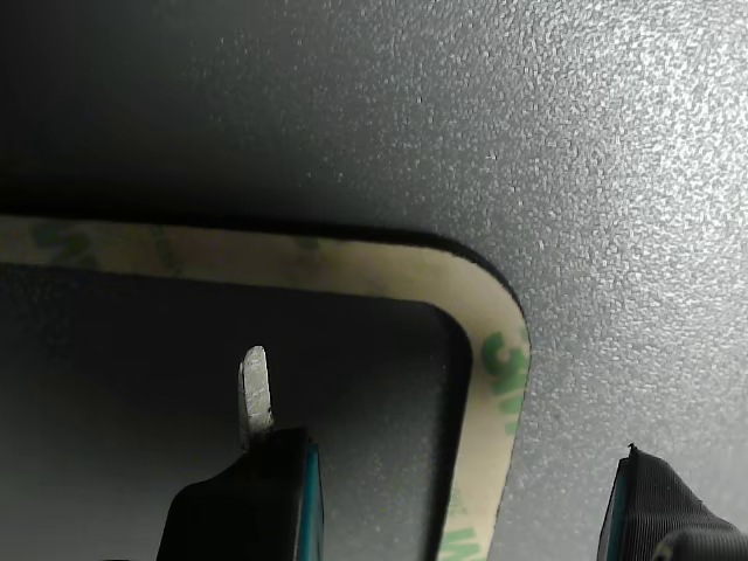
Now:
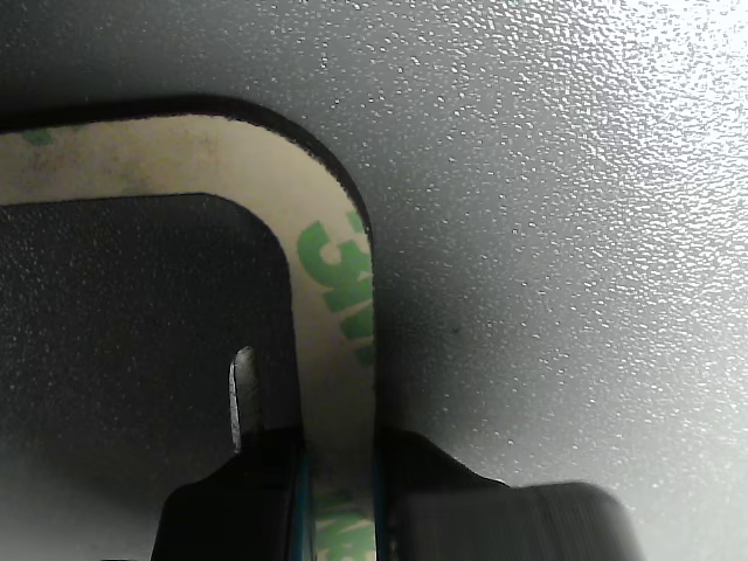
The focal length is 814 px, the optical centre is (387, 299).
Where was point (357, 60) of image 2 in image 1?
[531, 225]
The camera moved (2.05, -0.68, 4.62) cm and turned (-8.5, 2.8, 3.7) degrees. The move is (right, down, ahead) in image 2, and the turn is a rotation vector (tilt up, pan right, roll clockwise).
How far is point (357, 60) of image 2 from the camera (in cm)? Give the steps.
In image 1: (531, 225)
Lens distortion: too large to triangulate
Estimated depth: about 9.1 cm
